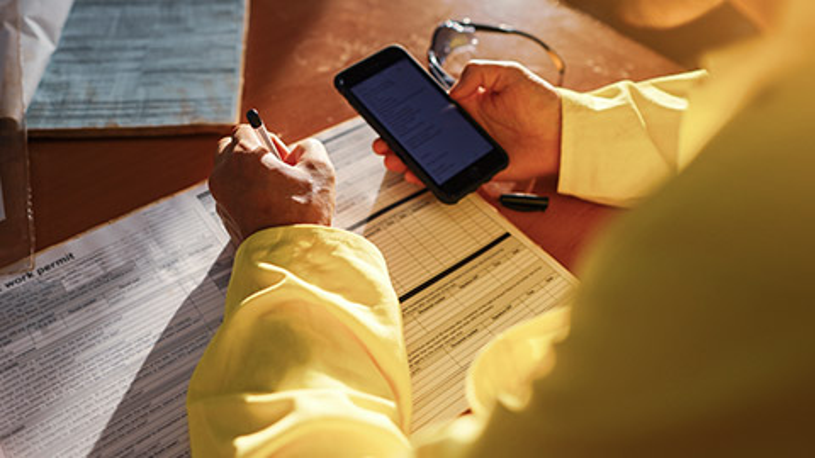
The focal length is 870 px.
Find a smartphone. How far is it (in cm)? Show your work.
Location: (421, 122)
Opposite edges: (357, 63), (484, 182)
Apparent size = √((484 - 357)² + (182 - 63)²) = 174 px
Actual size ≈ 13.2 cm
Depth = focal length · actual size / apparent size = 870 · 13.2 / 174 = 66.0 cm
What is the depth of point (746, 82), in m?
0.34
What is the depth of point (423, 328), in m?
0.58
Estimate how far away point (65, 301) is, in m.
0.59
